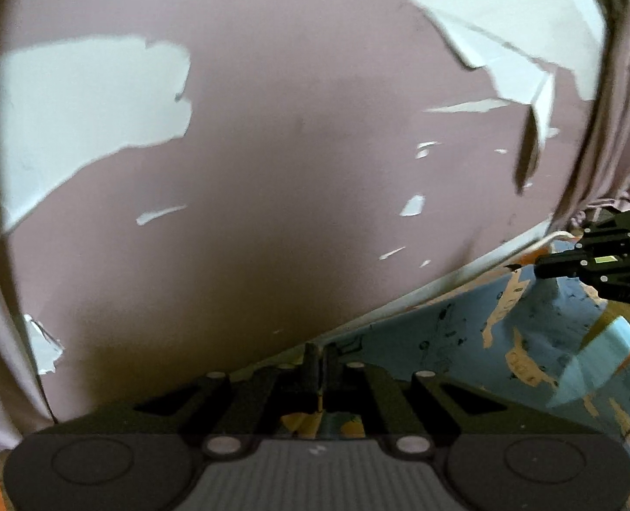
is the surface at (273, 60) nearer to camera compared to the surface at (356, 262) Yep.
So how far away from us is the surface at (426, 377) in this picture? 0.086 m.
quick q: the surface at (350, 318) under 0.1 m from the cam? Nope.
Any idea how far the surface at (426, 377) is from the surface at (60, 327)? 0.232 m.
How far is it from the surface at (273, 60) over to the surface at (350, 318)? 0.265 m.
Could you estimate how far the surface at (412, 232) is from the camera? 0.325 m.
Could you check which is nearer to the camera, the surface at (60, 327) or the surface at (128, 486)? The surface at (128, 486).
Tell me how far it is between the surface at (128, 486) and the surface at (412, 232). 0.323 m.
